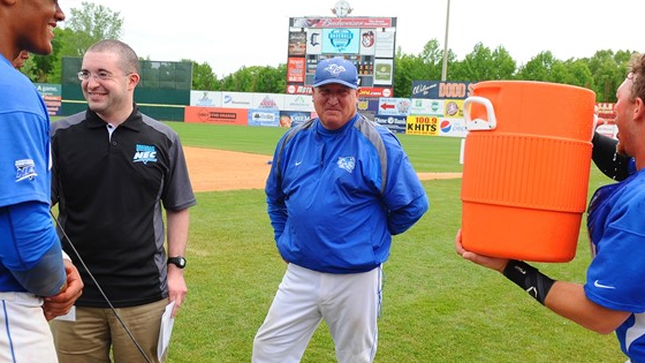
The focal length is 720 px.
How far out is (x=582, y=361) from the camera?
20.5 ft

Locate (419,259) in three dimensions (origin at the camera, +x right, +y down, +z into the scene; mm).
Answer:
(1324, 1067, 9868)

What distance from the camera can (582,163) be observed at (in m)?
2.48

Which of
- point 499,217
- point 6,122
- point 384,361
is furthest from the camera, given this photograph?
point 384,361

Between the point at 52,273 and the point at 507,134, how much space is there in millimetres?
1545

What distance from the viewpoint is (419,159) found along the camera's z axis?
27.7 meters

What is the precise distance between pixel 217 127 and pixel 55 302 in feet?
152

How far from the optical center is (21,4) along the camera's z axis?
2.38 m

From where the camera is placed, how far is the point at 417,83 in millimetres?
52281

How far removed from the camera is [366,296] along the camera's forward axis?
14.1 ft

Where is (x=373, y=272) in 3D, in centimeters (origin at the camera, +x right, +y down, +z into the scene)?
(31, 55, 434)

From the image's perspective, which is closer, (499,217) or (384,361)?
(499,217)

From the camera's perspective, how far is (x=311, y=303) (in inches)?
169

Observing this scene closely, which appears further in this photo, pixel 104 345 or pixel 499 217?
pixel 104 345

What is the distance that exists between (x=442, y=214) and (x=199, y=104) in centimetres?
4215

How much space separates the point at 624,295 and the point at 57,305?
6.22ft

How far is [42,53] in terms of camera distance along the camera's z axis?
97.5 inches

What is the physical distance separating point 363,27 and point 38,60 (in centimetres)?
4618

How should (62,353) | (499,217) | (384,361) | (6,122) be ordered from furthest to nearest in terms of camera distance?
(384,361) → (62,353) → (499,217) → (6,122)

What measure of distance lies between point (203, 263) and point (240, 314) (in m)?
2.12

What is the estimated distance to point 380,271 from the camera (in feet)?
14.6

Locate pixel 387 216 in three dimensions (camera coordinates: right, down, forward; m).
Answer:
(0.40, 0.21, 4.49)
